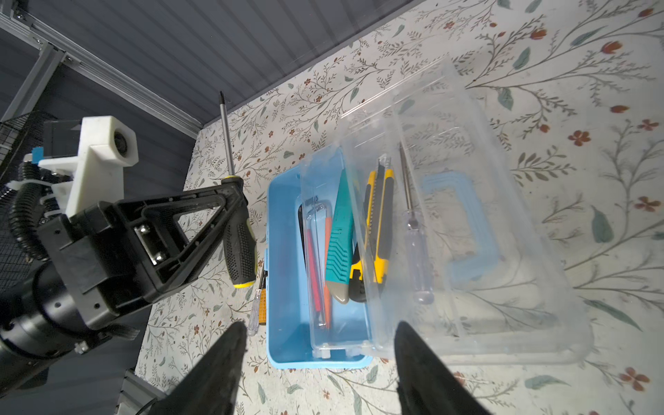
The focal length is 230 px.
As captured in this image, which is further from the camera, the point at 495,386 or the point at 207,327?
the point at 207,327

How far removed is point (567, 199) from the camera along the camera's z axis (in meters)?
0.241

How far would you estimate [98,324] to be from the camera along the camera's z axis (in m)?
0.130

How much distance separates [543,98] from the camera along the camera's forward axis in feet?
0.916

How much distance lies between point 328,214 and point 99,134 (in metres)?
0.296

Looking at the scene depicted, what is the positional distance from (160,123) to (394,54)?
30.48 inches

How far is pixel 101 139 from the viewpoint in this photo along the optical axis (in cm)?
17.4

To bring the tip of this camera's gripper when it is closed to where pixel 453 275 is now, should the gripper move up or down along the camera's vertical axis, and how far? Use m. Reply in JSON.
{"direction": "down", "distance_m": 0.031}

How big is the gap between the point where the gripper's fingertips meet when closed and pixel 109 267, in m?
0.129

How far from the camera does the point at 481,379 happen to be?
23.7 cm

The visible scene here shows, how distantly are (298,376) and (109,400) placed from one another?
620 millimetres

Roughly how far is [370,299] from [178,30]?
2.305 feet

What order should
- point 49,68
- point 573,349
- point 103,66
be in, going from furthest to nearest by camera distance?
point 103,66 → point 49,68 → point 573,349

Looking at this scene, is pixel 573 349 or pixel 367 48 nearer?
pixel 573 349

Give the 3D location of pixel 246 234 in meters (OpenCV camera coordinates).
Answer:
(-0.061, 0.025, 0.193)

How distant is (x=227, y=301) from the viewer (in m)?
0.489

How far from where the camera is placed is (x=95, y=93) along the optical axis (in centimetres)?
66.2

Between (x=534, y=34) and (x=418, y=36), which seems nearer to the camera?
(x=534, y=34)

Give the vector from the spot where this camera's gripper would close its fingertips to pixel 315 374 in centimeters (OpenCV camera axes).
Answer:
(-0.5, 18.2, 24.2)

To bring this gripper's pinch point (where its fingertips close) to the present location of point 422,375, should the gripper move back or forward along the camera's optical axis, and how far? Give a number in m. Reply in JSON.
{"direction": "back", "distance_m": 0.024}

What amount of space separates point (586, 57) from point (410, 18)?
0.275 metres

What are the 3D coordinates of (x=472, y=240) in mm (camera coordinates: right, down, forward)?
(182, 43, 277)

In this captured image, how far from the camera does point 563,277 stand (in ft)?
0.741

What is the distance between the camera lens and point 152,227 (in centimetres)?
16.5

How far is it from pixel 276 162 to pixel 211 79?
0.370 metres

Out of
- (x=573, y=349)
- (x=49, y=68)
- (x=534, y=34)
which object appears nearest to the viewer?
(x=573, y=349)

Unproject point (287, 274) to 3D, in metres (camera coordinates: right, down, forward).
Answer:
(-0.052, 0.110, 0.379)
